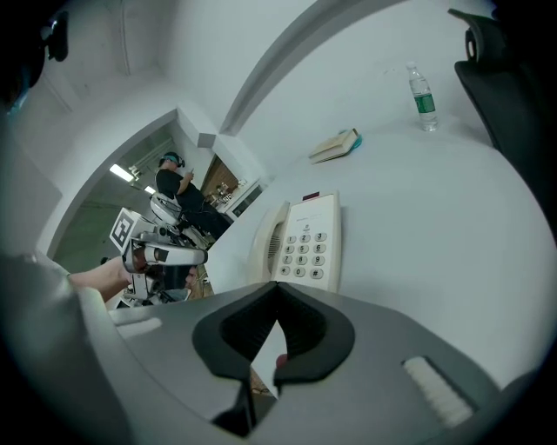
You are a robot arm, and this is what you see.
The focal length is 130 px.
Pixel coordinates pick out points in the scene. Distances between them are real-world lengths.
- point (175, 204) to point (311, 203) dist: 63 inches
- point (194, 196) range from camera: 54 inches
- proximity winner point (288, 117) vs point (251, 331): point (251, 331)
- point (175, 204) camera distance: 50 inches
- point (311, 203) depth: 10 inches
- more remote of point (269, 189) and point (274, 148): point (274, 148)
